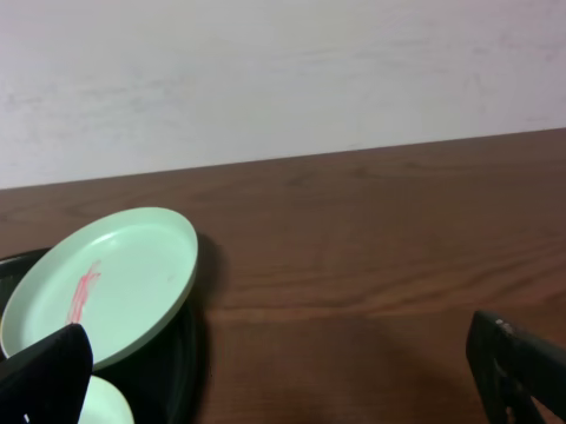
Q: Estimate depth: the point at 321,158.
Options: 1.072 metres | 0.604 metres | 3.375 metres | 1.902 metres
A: 0.604 metres
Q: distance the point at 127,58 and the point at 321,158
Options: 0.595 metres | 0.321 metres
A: 0.321 metres
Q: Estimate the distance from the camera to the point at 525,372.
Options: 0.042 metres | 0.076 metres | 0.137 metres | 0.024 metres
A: 0.076 metres
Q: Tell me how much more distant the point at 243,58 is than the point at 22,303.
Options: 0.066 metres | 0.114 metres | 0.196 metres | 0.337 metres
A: 0.196 metres
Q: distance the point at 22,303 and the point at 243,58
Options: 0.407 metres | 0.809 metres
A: 0.407 metres
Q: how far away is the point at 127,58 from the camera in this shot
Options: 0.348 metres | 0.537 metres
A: 0.537 metres
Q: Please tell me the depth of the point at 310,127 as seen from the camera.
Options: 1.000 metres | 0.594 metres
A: 0.594 metres
